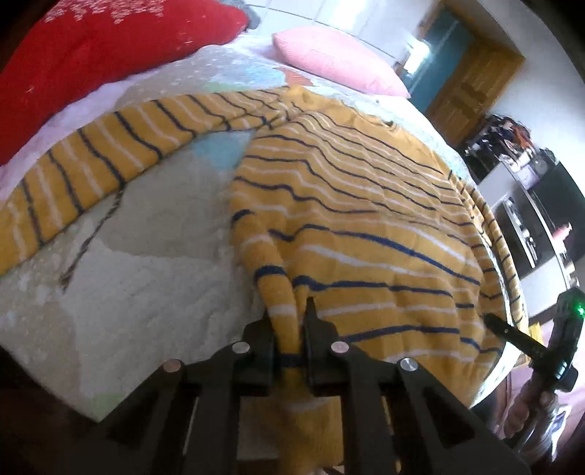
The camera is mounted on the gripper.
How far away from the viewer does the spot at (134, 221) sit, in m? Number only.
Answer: 0.129
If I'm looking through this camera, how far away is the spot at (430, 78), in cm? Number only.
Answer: 204.5
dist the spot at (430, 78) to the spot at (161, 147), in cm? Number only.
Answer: 360.7
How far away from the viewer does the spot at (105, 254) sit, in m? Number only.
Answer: 0.108
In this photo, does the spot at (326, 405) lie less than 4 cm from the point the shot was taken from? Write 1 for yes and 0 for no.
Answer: 0
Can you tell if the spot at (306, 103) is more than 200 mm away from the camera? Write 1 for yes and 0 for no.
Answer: 1
